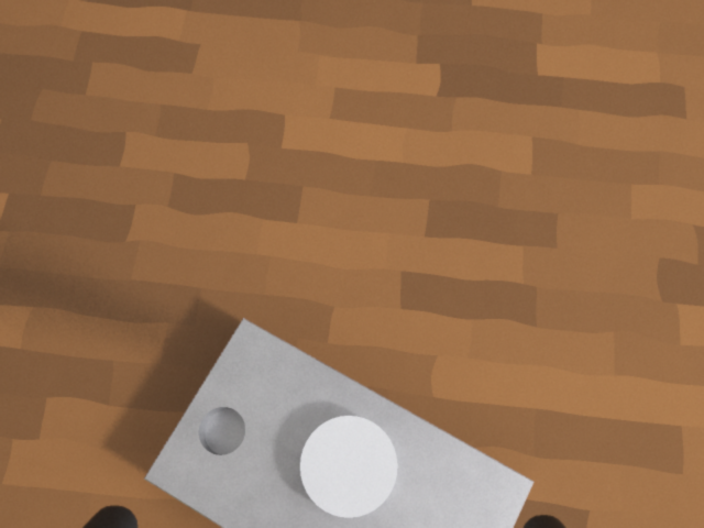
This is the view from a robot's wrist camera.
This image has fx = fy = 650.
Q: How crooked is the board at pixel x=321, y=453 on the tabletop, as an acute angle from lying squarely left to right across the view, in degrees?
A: 29
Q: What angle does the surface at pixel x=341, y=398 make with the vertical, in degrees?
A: 90
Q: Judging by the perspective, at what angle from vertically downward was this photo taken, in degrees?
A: 17
